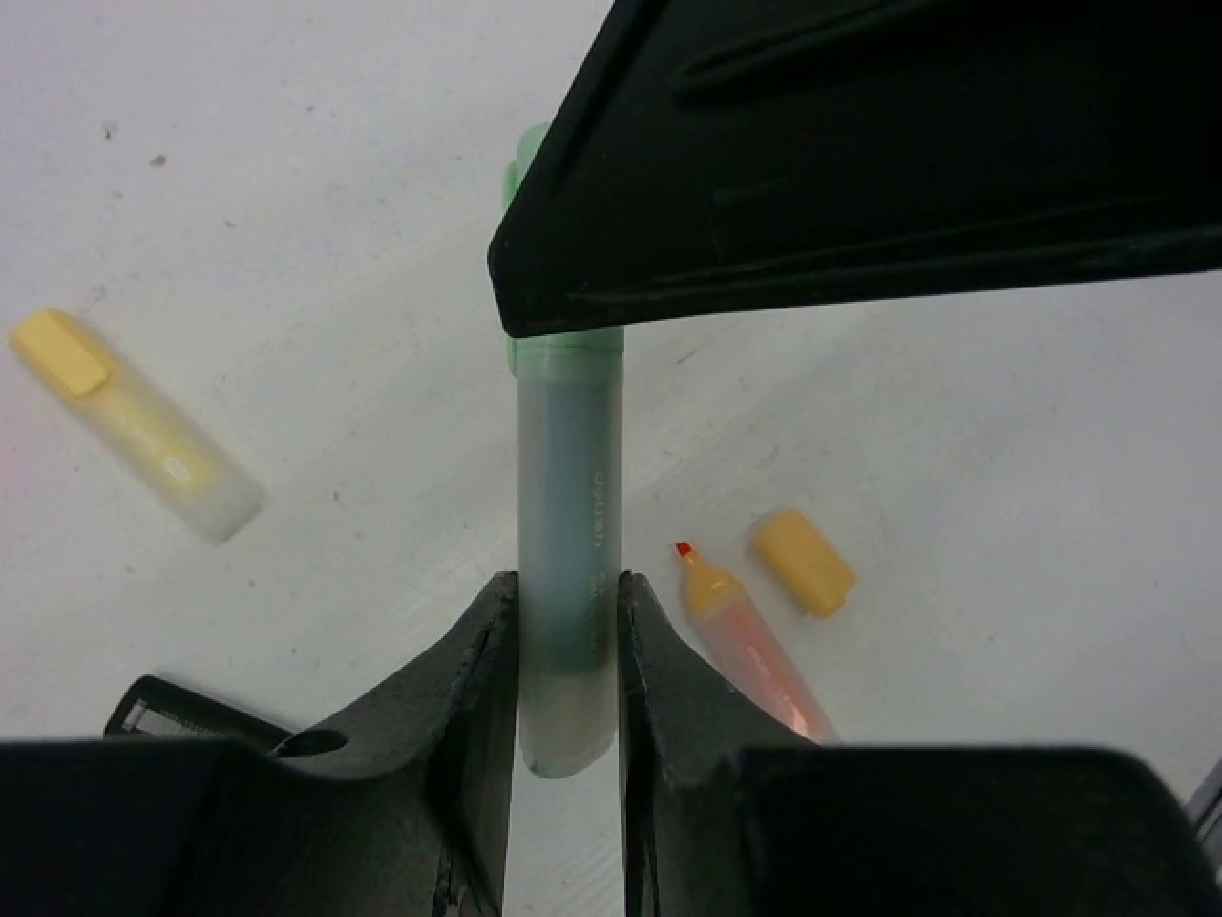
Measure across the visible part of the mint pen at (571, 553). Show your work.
Physical size ≈ 1.8 cm
Endpoints: (520, 553), (619, 553)
Size in pixels = 619 - 520 = 99 px
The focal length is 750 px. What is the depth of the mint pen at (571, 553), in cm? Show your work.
Depth = focal length * physical size / size in pixels = 750 * 1.8 / 99 = 13.6 cm
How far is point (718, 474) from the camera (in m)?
0.32
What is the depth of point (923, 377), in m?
0.35
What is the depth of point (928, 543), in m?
0.32
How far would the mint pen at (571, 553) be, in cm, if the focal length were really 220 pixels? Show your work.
Depth = focal length * physical size / size in pixels = 220 * 1.8 / 99 = 4.0 cm
